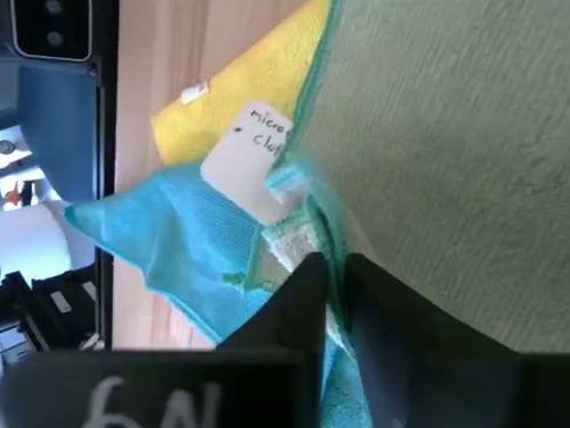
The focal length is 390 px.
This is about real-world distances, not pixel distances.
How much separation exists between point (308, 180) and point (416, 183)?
0.036 metres

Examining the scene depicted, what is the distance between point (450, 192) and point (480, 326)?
43mm

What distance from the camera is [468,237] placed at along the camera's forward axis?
11.8 cm

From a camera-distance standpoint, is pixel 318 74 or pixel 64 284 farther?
pixel 64 284

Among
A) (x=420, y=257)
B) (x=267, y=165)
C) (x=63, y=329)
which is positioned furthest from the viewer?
(x=63, y=329)

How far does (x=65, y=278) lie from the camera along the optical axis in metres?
0.591

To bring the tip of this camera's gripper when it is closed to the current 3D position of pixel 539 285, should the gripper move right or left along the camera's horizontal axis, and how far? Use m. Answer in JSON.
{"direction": "right", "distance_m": 0.060}

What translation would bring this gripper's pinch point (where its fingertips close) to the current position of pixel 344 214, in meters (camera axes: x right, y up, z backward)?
(0.009, 0.017, -0.025)

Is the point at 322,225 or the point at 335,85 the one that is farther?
the point at 335,85

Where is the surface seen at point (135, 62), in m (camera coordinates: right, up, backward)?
(-0.096, 0.097, -0.250)

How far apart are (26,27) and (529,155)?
10.53 inches

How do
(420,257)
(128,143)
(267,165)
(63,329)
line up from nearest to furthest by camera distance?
(420,257)
(267,165)
(128,143)
(63,329)

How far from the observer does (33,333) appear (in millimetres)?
529

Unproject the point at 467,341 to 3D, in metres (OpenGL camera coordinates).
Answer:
(0.029, -0.021, -0.063)

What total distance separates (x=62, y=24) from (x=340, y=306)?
0.809 feet

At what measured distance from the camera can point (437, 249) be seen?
124 mm

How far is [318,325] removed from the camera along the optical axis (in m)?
0.073

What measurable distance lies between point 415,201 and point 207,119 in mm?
111

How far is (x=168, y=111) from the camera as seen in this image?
0.672 feet

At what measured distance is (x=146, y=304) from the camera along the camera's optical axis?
0.322 metres

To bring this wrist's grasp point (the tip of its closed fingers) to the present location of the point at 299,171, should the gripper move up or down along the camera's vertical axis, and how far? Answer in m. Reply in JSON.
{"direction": "up", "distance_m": 0.032}

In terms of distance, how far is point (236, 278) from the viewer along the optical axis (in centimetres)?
17.7

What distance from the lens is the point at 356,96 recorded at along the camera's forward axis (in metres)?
0.130

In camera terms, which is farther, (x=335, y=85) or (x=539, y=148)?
(x=335, y=85)

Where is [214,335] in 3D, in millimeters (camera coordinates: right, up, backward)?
(-40, -69, -221)

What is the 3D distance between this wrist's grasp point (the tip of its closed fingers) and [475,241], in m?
0.047
